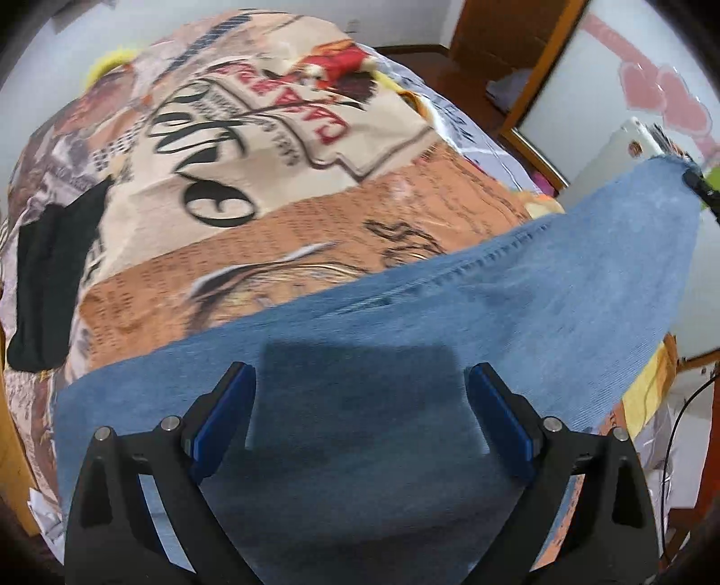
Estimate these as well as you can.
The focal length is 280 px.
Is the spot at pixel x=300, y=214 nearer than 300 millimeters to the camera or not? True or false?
true
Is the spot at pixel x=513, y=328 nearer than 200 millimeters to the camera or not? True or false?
true
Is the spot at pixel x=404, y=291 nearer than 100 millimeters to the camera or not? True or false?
false
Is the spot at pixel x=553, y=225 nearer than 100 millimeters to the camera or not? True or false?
false
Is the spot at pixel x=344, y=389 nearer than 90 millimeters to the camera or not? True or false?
false
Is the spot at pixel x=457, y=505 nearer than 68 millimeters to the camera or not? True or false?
false
